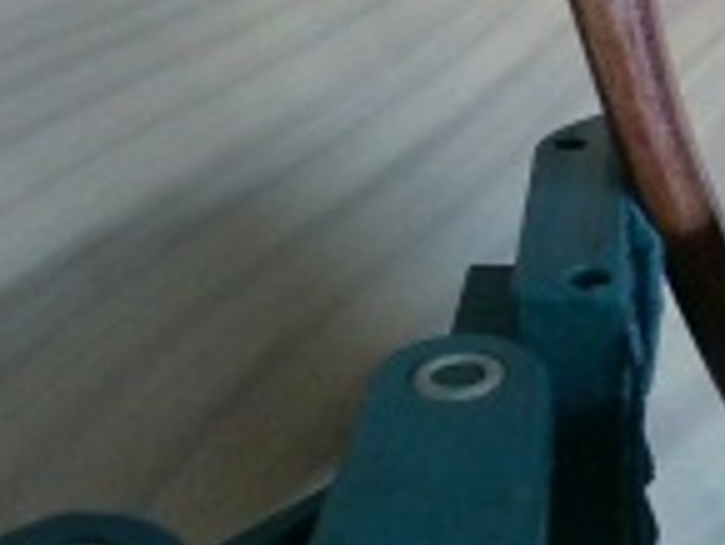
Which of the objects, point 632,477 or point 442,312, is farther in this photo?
point 442,312

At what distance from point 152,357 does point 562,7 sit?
6.9 cm

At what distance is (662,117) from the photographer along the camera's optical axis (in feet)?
0.276

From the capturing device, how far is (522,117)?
136mm

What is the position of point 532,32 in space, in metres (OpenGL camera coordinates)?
(0.022, 0.031, -0.139)

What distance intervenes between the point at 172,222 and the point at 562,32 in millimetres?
58

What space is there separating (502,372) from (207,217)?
54 mm

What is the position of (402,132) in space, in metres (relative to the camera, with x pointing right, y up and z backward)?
(0.005, 0.016, -0.129)

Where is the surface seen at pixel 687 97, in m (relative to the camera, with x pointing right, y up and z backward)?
(0.046, 0.025, -0.149)

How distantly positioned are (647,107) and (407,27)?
0.177 ft

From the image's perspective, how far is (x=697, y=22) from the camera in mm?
152

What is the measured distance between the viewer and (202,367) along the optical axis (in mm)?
115

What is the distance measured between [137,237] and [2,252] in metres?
0.012

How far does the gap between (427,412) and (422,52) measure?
0.235 ft

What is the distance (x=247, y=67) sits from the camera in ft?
0.402

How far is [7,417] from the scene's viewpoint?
10.8cm

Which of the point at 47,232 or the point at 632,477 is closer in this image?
the point at 632,477

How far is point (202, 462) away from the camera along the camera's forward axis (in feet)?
0.373

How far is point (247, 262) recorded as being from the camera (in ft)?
0.390

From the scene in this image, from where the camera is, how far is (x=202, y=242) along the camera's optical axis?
117 millimetres
